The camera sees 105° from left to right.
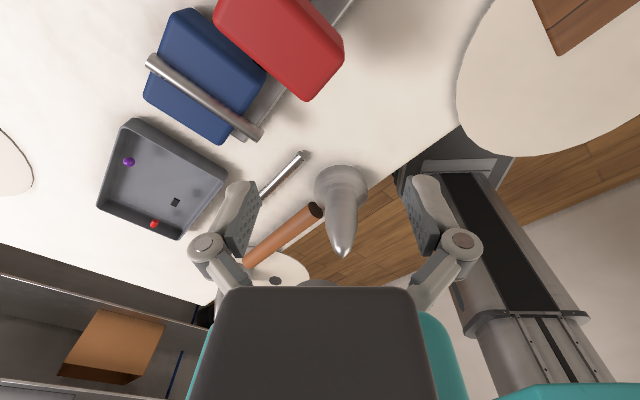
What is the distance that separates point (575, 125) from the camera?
0.32 meters

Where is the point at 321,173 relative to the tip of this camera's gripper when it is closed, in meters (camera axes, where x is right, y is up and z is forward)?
(-0.002, 0.038, 0.278)

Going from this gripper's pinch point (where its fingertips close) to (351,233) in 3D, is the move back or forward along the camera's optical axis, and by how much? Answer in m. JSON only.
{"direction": "forward", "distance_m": 0.215}

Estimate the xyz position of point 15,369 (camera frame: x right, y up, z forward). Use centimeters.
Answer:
(-218.1, -121.4, 176.1)

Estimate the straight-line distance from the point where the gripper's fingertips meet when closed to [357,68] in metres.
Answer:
0.23

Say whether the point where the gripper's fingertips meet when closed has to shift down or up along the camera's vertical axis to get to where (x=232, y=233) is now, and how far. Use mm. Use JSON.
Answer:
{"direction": "down", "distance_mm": 18}

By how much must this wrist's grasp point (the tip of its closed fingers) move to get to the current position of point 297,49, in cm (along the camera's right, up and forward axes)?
(-2.1, 10.3, 5.7)

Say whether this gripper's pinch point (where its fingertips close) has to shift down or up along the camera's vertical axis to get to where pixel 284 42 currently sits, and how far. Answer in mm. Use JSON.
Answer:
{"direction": "up", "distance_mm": 106}

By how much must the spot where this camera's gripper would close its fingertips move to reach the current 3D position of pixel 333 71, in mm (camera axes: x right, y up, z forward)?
(5, 93, 67)

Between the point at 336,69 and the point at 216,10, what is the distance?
0.09 meters

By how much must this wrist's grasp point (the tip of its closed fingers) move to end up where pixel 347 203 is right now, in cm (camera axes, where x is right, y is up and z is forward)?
(3.5, -1.0, 24.0)

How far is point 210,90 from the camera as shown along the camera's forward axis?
0.27m

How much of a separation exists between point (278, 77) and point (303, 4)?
50mm

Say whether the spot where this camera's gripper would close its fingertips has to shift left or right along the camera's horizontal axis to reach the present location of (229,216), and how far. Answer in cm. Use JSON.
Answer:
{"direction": "left", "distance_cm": 4.2}

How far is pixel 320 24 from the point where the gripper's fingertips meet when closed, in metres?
0.13

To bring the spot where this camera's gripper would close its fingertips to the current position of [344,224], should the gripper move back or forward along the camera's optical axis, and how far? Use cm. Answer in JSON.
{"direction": "forward", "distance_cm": 21.6}

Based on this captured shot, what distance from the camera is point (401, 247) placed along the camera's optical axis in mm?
2026

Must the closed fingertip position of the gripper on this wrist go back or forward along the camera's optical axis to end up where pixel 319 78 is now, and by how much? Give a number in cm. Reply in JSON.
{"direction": "forward", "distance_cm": 7.0}

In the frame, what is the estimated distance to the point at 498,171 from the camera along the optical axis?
1.13m
